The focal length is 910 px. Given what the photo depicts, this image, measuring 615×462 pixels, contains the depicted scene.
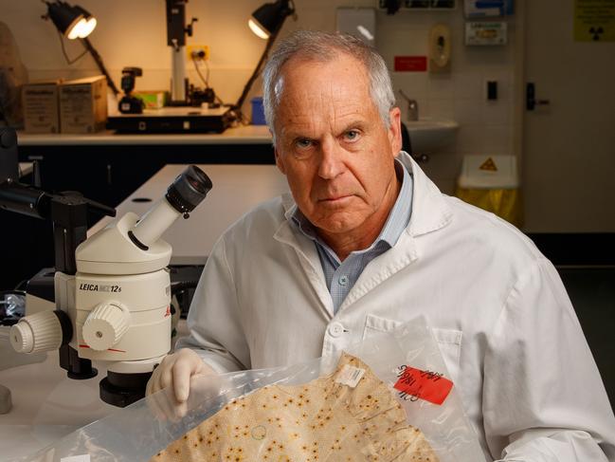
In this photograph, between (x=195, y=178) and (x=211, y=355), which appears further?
(x=211, y=355)

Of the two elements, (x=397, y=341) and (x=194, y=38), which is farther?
(x=194, y=38)

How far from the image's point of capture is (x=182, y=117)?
5.12 metres

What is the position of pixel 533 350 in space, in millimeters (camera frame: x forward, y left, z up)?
(1424, -353, -187)

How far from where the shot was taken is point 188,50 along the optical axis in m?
5.67

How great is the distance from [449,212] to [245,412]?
1.73 feet

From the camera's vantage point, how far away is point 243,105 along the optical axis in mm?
5770

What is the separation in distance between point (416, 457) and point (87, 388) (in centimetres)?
79

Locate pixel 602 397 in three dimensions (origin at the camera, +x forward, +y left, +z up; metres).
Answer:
(1.44, -0.47, -0.26)

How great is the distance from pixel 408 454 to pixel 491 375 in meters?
0.30

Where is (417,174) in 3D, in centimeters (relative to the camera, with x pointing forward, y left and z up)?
(165, -20, 10)

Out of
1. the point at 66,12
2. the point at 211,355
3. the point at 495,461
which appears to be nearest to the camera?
the point at 495,461

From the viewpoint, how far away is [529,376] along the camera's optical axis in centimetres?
141

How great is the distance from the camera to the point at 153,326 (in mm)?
1410

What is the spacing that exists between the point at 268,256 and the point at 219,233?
1248mm

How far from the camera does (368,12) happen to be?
553cm

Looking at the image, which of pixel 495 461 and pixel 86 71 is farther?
pixel 86 71

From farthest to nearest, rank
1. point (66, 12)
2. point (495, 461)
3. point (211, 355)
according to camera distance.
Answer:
1. point (66, 12)
2. point (211, 355)
3. point (495, 461)

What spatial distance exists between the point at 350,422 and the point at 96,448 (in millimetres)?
376

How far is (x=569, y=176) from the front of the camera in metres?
5.83

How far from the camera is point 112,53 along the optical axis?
5.74m

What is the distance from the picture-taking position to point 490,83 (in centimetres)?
562

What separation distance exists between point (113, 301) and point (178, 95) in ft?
13.8
